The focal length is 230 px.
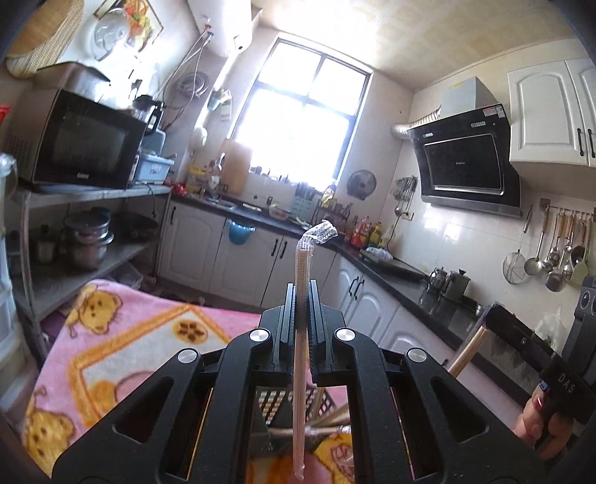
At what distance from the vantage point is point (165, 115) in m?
1.378

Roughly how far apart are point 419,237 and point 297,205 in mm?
1100

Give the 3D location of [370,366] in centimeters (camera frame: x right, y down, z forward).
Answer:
(2.3, 4.1, 6.2)

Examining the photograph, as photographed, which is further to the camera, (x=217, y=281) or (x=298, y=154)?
(x=298, y=154)

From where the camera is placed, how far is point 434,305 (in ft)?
2.729

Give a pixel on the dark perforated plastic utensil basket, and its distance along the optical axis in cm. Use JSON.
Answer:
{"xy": [276, 406], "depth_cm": 28.3}

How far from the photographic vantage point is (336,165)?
7.226 feet

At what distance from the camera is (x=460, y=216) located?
1.247 meters

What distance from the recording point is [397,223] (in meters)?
1.925

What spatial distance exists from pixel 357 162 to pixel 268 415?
2200 mm

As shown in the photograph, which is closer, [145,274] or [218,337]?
[218,337]

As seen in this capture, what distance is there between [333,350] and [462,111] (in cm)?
154.8

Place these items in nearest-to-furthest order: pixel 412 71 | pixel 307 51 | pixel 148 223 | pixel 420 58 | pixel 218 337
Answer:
pixel 218 337 → pixel 148 223 → pixel 420 58 → pixel 412 71 → pixel 307 51

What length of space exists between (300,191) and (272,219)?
494mm

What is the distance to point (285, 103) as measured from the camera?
2025mm

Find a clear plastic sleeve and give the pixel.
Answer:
(301, 372)

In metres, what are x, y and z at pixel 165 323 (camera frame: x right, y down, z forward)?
(-0.325, 0.212, 0.471)

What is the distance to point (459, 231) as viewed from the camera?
1233mm

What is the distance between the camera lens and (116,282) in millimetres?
904
